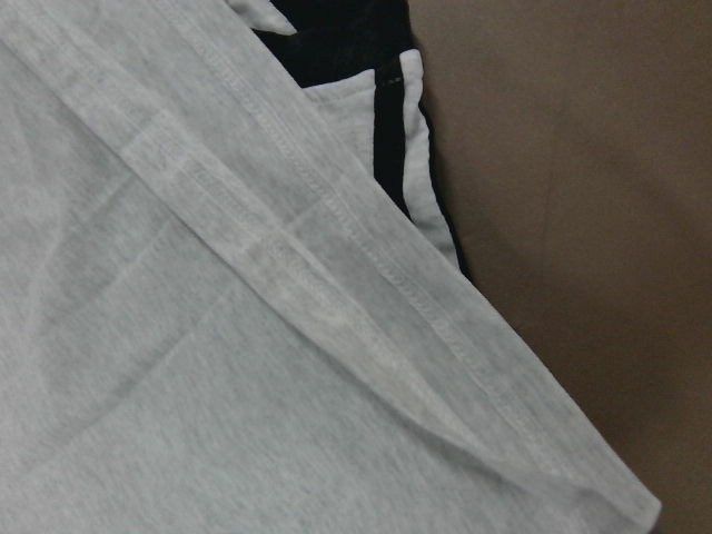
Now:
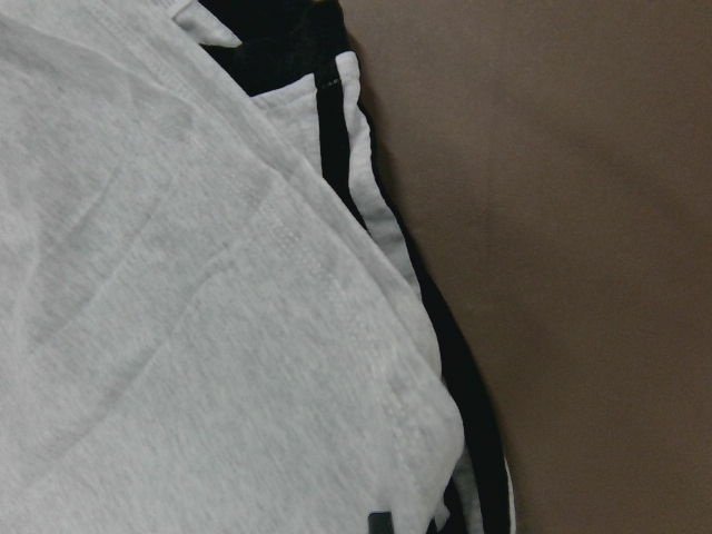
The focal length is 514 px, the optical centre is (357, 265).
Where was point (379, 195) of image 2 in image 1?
[435, 201]
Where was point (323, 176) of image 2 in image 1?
[376, 178]
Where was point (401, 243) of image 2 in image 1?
[452, 253]
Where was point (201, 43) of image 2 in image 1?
[254, 29]
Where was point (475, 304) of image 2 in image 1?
[523, 319]
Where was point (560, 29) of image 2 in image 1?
[633, 43]
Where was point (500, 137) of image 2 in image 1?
[562, 150]
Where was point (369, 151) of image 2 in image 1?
[428, 155]
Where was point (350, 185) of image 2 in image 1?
[404, 189]
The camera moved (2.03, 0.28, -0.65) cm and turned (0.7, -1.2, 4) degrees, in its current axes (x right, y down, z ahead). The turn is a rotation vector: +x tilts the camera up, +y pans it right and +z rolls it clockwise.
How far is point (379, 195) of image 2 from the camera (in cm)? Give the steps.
In image 1: (435, 201)
Lens distortion: small
With the camera's turn undone = (435, 201) rotated by (-0.7, 1.2, -4) degrees = (441, 201)
Disparity in x = 441 − 379 = 62 px
Pixels from centre = 441 − 357 = 84 px
Depth = (focal length × move right − pixels from centre × move ahead) / disparity = (514 × 2.03 − 84 × (-0.65)) / 62 = (1043.42 − (-54.6)) / 62 = 1098.02 / 62 = 17.7 cm
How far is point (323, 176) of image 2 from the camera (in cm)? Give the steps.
In image 1: (376, 178)
Lens distortion: small
With the camera's turn undone = (376, 178) rotated by (-0.7, 1.2, -4) degrees = (381, 183)
Disparity in x = 381 − 323 = 58 px
Pixels from centre = 381 − 357 = 24 px
Depth = (focal length × move right − pixels from centre × move ahead) / disparity = (514 × 2.03 − 24 × (-0.65)) / 58 = (1043.42 − (-15.6)) / 58 = 1059.02 / 58 = 18.3 cm
